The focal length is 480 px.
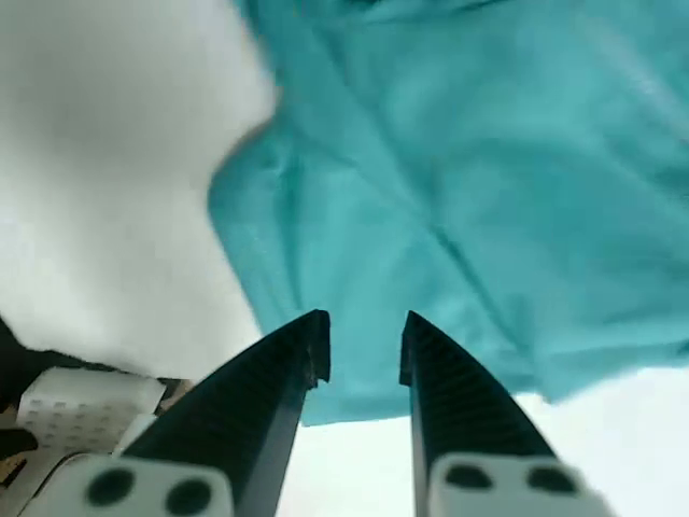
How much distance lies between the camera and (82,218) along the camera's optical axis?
17.4cm

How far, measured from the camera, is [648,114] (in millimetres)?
136

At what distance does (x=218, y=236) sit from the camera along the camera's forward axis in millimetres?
171

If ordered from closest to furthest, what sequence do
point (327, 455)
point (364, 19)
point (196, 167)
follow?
point (364, 19), point (196, 167), point (327, 455)

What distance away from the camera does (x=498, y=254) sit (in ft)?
0.533

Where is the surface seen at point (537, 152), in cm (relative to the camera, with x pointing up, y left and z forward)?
(3.2, -5.4, 14.4)

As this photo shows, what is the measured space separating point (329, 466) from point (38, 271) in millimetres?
152

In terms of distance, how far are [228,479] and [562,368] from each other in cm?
14.7

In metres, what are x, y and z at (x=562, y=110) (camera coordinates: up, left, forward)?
(0.042, -0.059, 0.138)

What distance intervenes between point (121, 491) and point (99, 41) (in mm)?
127

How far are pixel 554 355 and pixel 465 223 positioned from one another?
66 millimetres

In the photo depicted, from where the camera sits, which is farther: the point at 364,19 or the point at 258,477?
the point at 364,19

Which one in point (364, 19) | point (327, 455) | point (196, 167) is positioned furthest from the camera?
point (327, 455)

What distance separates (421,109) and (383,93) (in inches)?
0.47

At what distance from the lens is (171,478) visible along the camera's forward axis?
72 mm

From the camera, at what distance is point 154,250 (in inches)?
7.00

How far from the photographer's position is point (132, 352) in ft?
0.676

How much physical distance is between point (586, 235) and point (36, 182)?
0.186 m

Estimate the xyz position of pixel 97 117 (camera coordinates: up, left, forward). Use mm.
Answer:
(44, 81, 154)

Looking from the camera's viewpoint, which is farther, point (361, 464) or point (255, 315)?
point (361, 464)

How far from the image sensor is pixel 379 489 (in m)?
0.237

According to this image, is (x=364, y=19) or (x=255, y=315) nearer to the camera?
(x=364, y=19)

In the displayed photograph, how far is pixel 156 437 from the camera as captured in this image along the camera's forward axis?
8.5 cm
